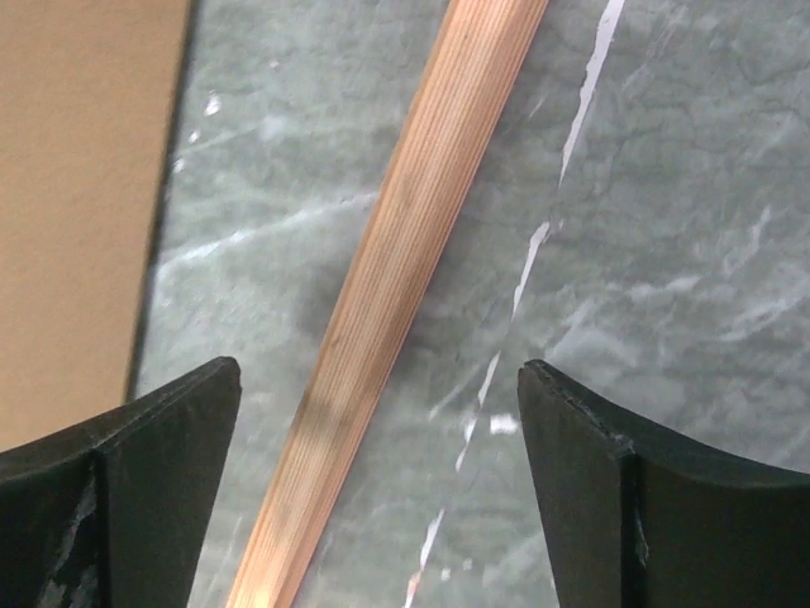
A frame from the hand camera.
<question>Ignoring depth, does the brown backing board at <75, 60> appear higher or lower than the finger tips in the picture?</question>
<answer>higher</answer>
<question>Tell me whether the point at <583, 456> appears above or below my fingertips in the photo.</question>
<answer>below</answer>
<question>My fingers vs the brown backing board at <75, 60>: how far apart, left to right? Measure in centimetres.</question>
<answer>left: 8.9</answer>
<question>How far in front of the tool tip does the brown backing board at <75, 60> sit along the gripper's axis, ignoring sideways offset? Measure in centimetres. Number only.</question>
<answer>7.4</answer>
